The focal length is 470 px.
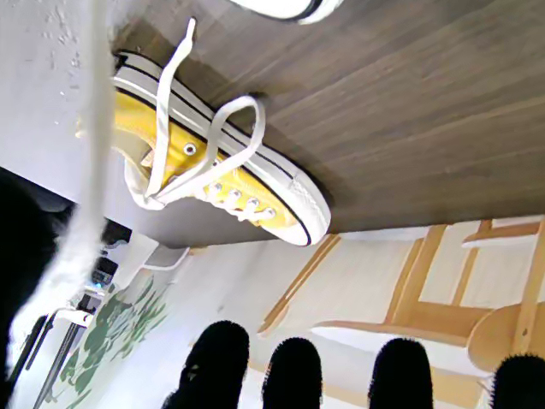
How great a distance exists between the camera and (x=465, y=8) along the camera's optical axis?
20.1 centimetres

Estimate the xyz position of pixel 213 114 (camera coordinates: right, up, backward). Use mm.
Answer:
(-44, 66, -354)

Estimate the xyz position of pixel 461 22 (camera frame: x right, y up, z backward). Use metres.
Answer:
(0.081, 0.077, -0.207)

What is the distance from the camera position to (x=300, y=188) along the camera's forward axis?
0.384 metres

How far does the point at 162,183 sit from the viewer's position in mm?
348

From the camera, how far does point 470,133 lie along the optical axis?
0.267m

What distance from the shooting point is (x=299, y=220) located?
0.408 metres

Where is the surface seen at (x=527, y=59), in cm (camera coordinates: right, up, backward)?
(11.0, 6.2, -20.9)

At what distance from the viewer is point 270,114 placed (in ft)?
1.091

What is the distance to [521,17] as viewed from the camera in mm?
193

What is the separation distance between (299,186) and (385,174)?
0.073 m

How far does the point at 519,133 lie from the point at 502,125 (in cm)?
1.0

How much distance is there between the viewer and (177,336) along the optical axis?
61.0cm

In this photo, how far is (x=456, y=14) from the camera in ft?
0.669
